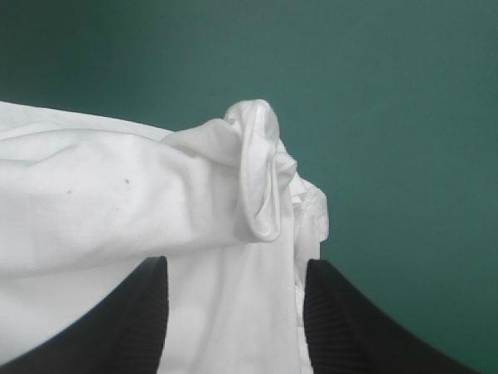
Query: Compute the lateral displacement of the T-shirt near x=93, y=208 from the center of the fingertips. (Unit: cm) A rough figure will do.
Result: The lateral offset of the T-shirt near x=93, y=208 from the gripper fingertips is 6 cm left.
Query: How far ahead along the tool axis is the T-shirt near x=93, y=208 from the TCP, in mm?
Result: Only counting the approach direction, the T-shirt near x=93, y=208 is forward of the fingertip plane by 64 mm.
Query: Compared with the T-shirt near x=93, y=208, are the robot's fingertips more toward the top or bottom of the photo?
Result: The robot's fingertips are closer to the bottom edge than the T-shirt near x=93, y=208.
